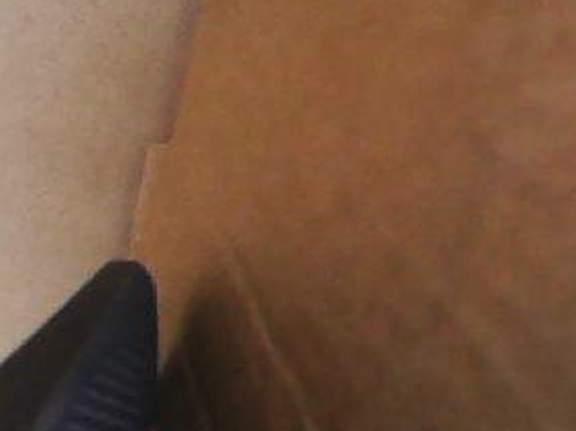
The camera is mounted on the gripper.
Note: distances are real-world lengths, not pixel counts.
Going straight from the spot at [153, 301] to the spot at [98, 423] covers 0.8 inches.
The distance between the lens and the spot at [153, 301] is 4.6 inches.
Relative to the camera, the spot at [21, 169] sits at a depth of 6.2 inches.
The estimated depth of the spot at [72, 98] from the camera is 6.0 inches.
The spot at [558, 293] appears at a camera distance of 2.8 inches.
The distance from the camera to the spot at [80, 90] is 5.9 inches.
